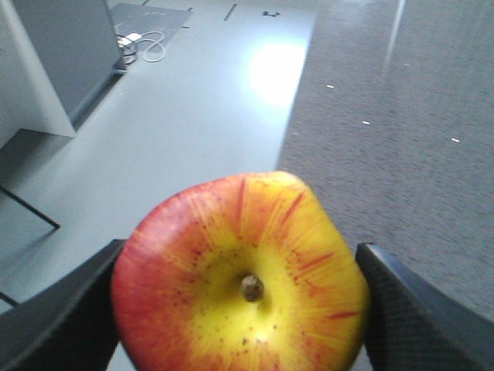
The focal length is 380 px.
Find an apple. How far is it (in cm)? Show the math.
Location: (237, 277)
Endpoints: (114, 271), (360, 271)
Apparent span = 360 - 114 = 246 px
Actual span ≈ 6.2 cm
Depth = focal length * actual span / apparent span = 380 * 6.2 / 246 = 9.6 cm
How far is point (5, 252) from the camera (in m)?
1.490
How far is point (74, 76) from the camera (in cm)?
189.2
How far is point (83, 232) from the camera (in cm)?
154.6
